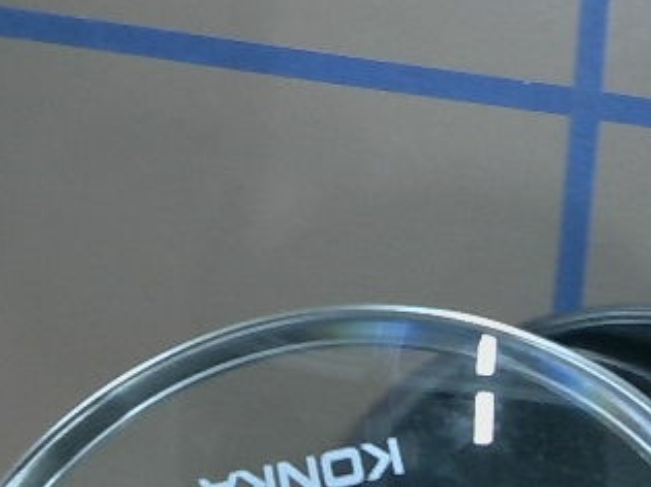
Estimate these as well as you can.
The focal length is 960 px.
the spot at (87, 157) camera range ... 31.9 cm
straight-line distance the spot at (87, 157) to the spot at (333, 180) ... 8.2 cm
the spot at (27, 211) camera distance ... 31.7 cm
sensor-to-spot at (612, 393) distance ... 21.9 cm
